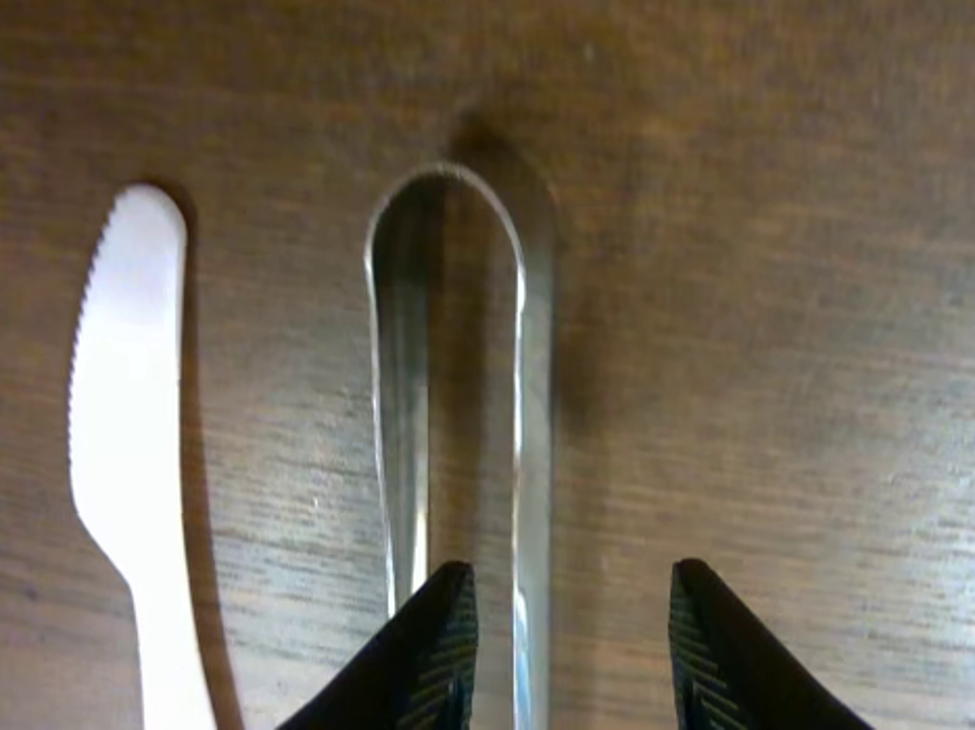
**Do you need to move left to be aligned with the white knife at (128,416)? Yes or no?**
Yes.

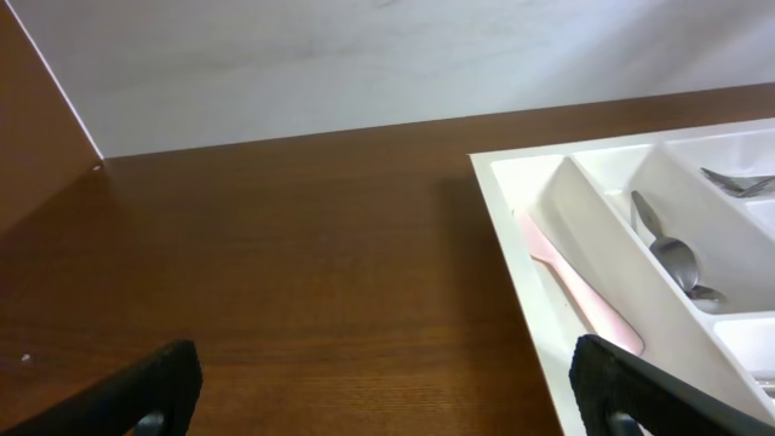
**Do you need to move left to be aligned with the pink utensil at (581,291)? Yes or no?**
No.

